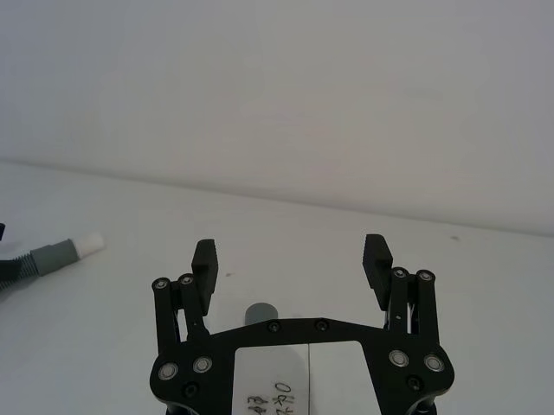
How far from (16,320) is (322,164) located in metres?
0.372

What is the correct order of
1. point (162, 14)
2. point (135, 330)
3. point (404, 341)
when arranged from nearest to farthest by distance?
point (404, 341) < point (135, 330) < point (162, 14)

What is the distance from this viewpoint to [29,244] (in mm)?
394

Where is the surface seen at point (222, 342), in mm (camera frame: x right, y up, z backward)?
(-19, -46, -114)

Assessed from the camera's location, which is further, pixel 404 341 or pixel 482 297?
pixel 482 297

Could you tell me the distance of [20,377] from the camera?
0.261 meters

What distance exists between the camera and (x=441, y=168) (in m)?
0.441

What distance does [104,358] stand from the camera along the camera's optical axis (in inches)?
10.85

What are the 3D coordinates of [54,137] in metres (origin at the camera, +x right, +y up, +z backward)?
(-0.351, 0.109, -0.529)

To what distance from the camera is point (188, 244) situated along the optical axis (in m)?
0.408

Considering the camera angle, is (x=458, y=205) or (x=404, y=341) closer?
(x=404, y=341)

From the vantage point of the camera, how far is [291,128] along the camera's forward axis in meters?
0.447

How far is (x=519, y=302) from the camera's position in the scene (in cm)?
34.2

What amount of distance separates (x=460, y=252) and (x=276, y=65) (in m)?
0.319

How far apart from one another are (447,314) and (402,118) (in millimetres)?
231

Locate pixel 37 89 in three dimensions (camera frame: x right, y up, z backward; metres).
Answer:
(-0.348, 0.171, -0.487)

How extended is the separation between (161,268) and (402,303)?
294mm

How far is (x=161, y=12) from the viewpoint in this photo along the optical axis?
15.95 inches

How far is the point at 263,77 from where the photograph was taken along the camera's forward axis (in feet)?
1.376

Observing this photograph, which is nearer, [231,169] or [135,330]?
[135,330]

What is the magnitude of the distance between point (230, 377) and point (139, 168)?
490 millimetres

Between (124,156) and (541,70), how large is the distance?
557mm

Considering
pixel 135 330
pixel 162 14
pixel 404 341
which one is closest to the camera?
pixel 404 341
